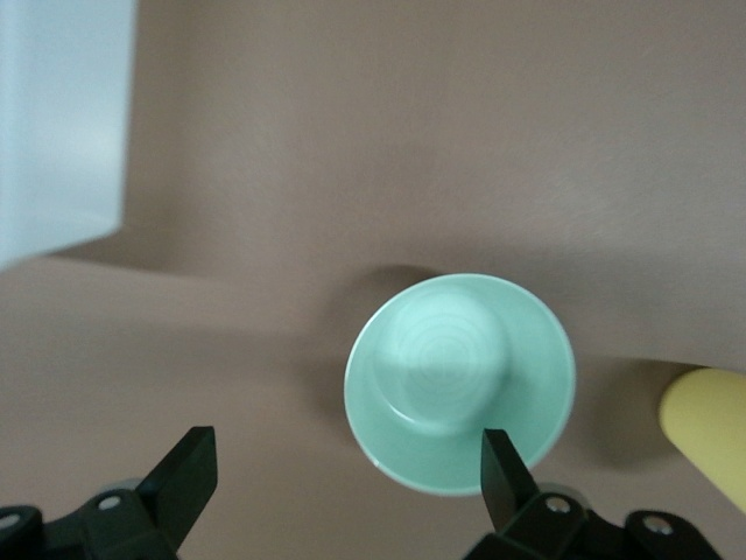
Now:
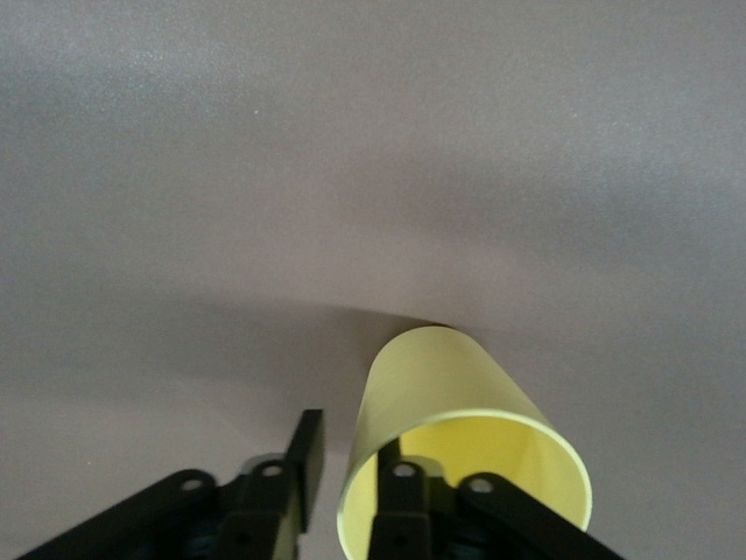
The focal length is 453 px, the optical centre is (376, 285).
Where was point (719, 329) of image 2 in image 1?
out of view
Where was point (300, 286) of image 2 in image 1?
[621, 347]
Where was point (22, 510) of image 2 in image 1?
[386, 544]
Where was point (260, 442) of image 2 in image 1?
[579, 471]
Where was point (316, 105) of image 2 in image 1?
[642, 226]
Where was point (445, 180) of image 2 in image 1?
[721, 269]
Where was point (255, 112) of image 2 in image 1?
[604, 232]
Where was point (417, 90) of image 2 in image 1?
[706, 214]
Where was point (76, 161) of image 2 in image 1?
[483, 269]
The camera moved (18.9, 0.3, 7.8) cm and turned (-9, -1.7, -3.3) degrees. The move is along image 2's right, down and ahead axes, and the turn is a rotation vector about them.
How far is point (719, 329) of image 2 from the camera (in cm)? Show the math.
Same point in image 1: out of view, so can't triangulate
Depth by eye ≈ 20.4 cm
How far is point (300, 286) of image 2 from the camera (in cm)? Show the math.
Same point in image 1: (621, 347)
Lens distortion: small
Without the rotation = (621, 347) rotated by (9, 1.7, 3.3) degrees = (634, 290)
Shift in x = 634 − 300 = 334 px
Pixels from centre = 634 − 376 = 258 px
Depth = (focal length × move right − pixels from centre × move ahead) / shift = (453 × 18.9 − 258 × 7.8) / 334 = (8561.7 − 2012.4) / 334 = 6549.3 / 334 = 19.6 cm
